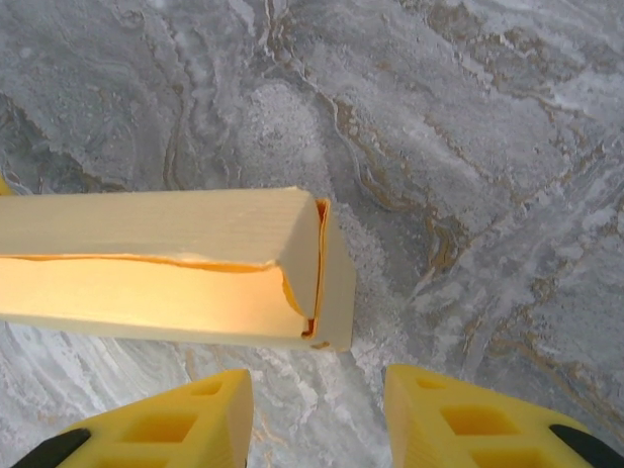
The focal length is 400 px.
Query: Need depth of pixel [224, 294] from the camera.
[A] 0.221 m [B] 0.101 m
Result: B
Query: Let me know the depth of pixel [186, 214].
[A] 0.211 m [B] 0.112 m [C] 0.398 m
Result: B
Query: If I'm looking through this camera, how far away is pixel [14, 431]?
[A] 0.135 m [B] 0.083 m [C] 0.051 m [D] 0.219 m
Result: D
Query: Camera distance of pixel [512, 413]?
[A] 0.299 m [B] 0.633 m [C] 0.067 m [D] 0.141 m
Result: C
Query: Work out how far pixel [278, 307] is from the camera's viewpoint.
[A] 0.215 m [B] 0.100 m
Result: B
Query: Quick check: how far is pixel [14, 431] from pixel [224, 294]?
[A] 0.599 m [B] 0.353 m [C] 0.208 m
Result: C
